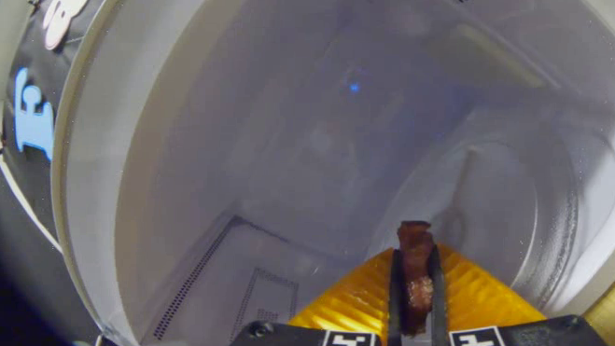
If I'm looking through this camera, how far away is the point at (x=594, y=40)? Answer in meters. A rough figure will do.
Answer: About 0.06 meters.
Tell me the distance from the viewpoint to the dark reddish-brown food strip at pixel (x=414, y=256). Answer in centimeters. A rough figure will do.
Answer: About 12 centimeters.
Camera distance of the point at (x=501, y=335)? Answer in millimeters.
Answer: About 56 millimeters.
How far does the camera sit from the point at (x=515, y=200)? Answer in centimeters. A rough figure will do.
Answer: About 16 centimeters.
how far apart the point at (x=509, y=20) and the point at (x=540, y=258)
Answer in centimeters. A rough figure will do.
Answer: About 15 centimeters.
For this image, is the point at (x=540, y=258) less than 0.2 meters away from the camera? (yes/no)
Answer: Yes.
